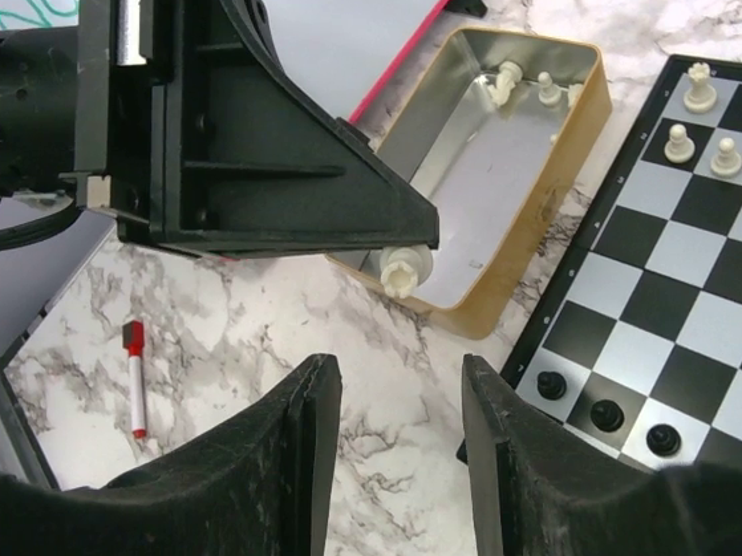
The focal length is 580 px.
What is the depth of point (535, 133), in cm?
40.2
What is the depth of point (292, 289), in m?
0.448
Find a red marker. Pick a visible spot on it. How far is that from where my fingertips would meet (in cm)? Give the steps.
Where the fingertips would meet: at (398, 367), depth ≈ 14.9 cm
Red marker: at (132, 331), depth ≈ 49.5 cm
Ahead = object depth - fingertip depth = 49.5 - 14.9 = 34.6 cm
Right of the fingertips ≈ -24.2 cm
Down from the fingertips ≈ 1.3 cm
Distance = √(ahead² + right² + down²) = √(34.6² + (-24.2)² + 1.3²) = 42.2 cm
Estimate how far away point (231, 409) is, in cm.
43.1
